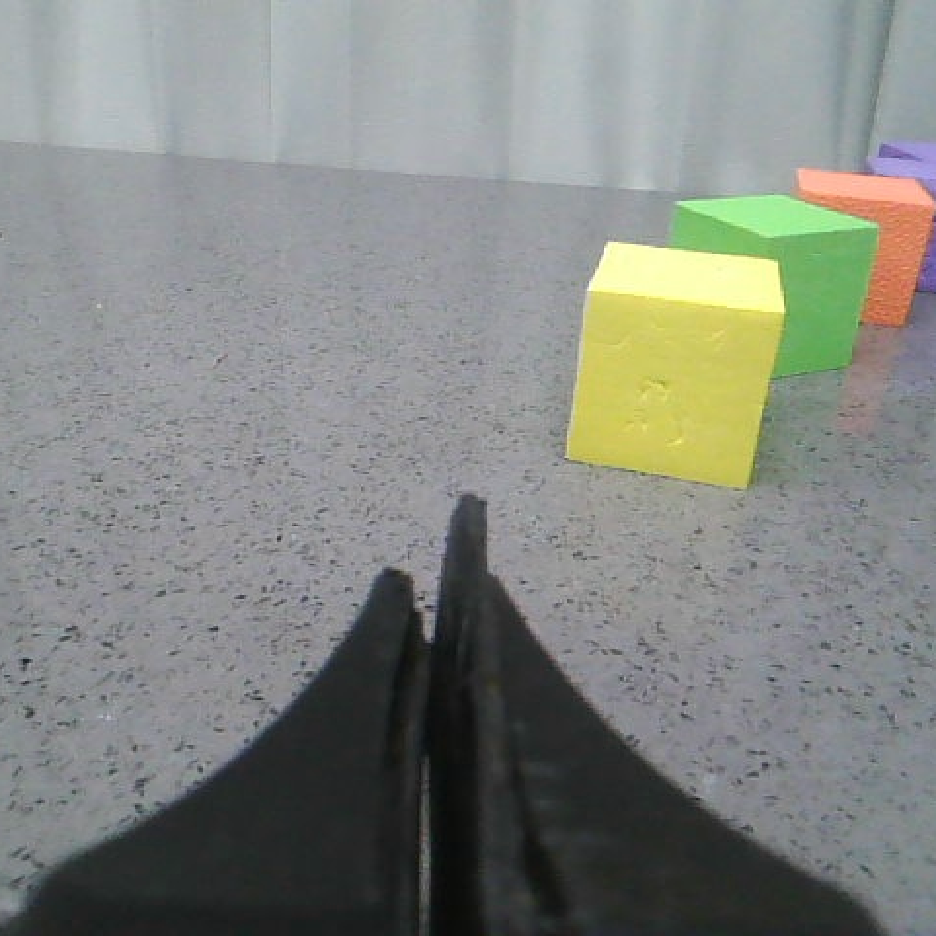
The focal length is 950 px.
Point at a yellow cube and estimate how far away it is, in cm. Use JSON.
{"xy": [683, 326], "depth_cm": 29.5}
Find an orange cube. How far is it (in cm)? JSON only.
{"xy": [899, 205], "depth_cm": 44.1}
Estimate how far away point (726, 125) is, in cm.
70.2
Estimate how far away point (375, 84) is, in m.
0.714
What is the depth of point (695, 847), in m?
0.065
